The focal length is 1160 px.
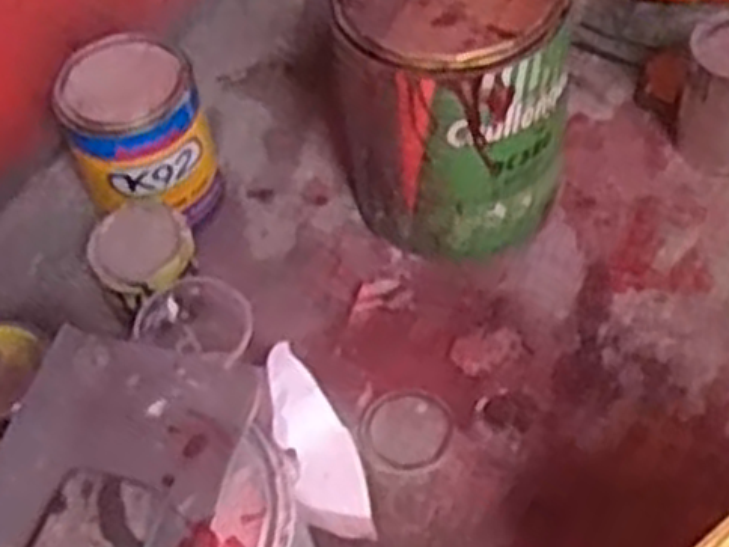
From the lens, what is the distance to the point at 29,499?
1.883 feet

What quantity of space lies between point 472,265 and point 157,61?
287 mm

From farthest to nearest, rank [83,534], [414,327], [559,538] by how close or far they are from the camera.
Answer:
[414,327] → [559,538] → [83,534]

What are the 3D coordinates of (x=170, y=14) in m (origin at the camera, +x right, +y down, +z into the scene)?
(-0.175, -0.234, 1.048)

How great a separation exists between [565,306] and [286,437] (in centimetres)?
23.0

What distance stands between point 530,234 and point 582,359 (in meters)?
0.12

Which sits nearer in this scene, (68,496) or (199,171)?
(68,496)

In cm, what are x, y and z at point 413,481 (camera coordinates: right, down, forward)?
(3.3, 14.0, 78.6)

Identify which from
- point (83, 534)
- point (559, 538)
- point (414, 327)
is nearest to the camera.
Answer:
point (83, 534)

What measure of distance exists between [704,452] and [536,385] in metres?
0.12

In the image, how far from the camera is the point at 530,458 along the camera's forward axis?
79.4cm

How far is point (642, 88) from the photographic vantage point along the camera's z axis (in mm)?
1000

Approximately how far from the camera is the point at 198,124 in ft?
2.92

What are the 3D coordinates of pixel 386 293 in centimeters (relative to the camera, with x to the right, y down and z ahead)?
(1.6, 1.5, 88.1)

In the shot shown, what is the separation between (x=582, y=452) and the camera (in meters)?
0.79

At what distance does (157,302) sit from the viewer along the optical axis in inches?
31.64

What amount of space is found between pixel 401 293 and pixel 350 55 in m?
0.19

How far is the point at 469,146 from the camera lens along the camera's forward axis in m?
0.80

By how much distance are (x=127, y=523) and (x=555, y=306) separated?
1.385ft

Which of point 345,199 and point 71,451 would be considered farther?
point 345,199

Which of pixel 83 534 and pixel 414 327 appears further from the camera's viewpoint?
pixel 414 327

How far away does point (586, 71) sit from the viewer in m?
1.03

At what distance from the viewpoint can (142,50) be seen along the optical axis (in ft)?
2.93
